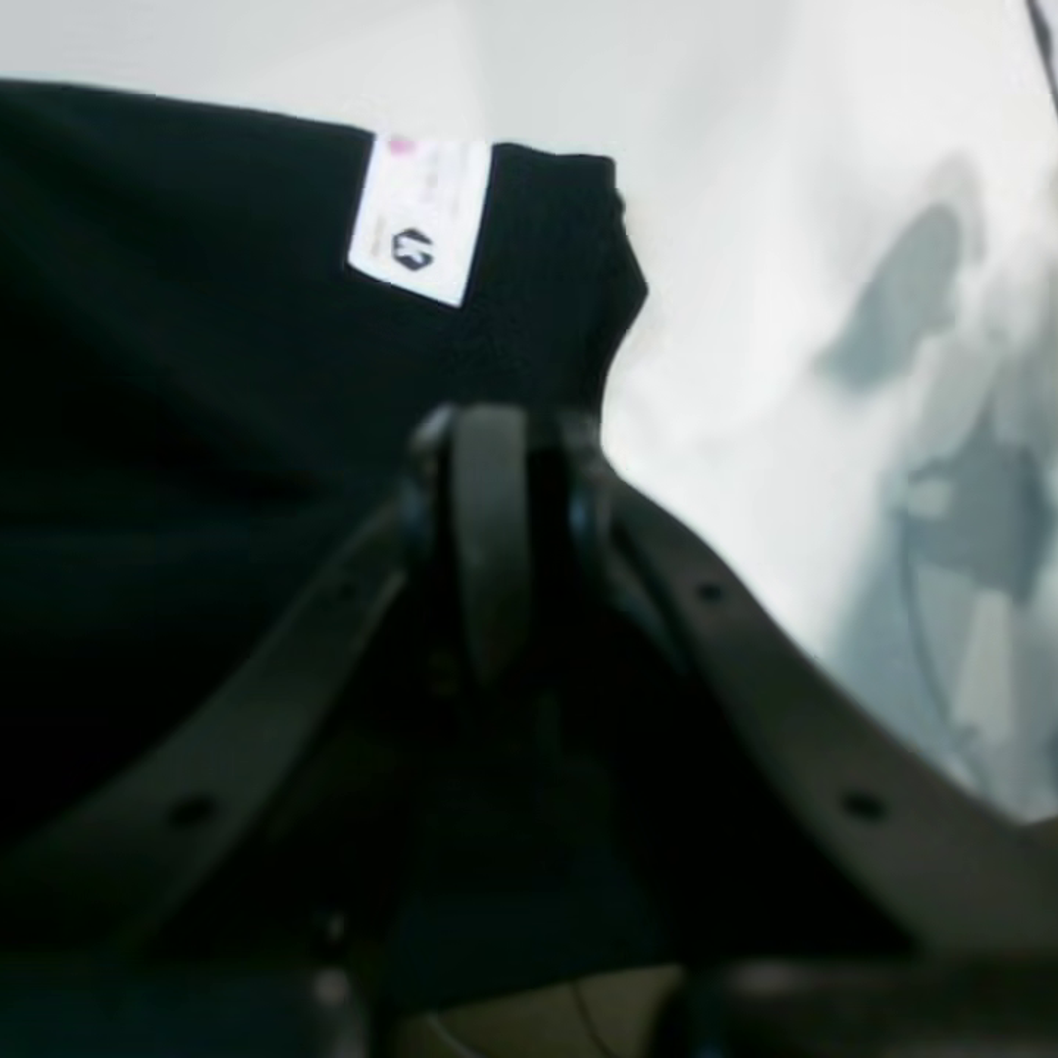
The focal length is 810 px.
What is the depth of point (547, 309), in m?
0.236
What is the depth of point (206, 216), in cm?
21.0
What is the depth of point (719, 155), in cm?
27.7
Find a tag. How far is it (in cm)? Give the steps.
Position in the image: (423, 185)
Endpoints: (360, 201), (480, 226)
Size in the image = √((480 − 360)² + (226 − 201)²) = 123 px
Physical size ≈ 3.4 cm
Depth = focal length × physical size ÷ size in the image = 810 × 3.4 ÷ 123 = 22.4 cm
